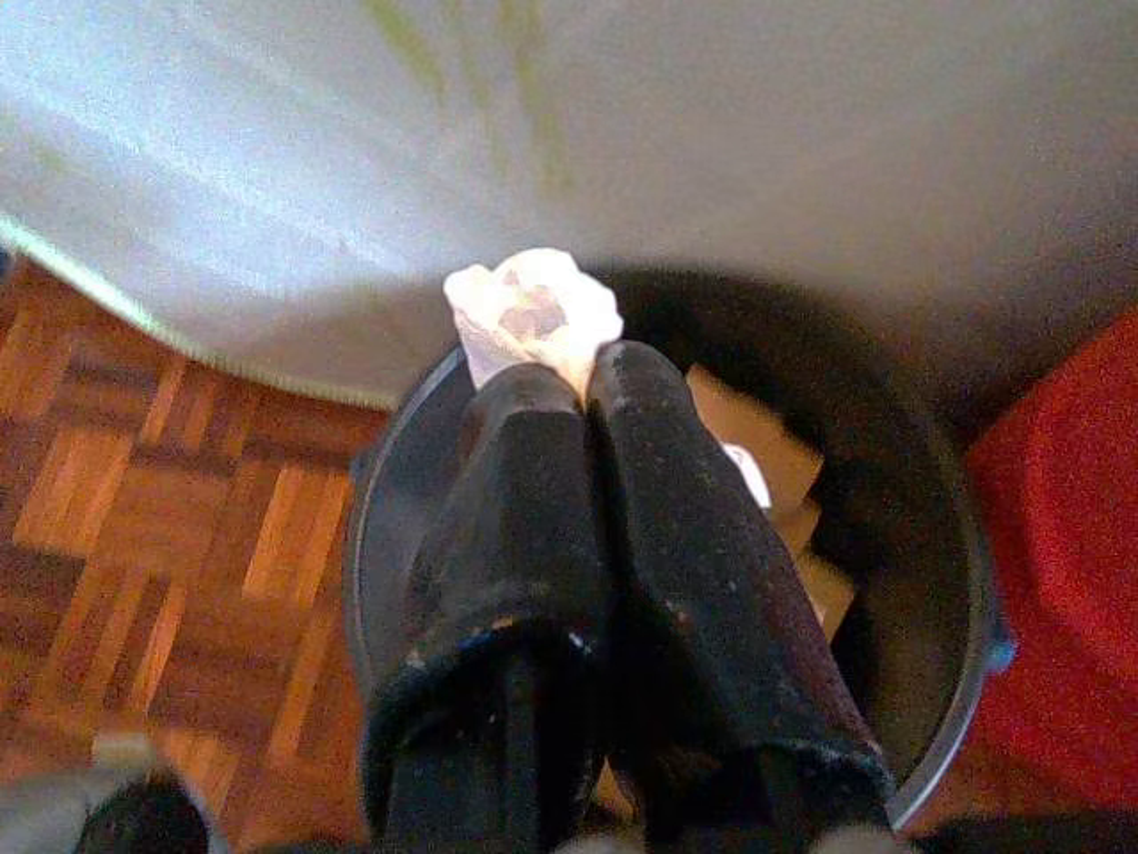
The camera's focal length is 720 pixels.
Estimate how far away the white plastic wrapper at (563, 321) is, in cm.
11.1
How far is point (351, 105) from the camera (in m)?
0.286
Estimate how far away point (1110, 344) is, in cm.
27.7
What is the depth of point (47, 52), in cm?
29.3
